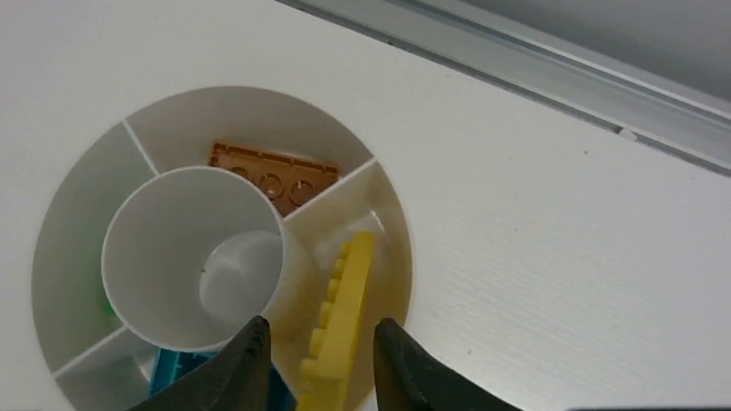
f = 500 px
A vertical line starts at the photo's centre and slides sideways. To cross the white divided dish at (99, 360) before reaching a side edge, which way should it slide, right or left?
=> left
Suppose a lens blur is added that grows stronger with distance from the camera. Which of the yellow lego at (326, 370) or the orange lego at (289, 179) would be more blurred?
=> the orange lego
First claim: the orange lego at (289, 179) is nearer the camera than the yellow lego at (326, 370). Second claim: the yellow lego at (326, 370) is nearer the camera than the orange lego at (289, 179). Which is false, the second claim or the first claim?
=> the first claim
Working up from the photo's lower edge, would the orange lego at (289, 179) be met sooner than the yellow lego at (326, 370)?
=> no
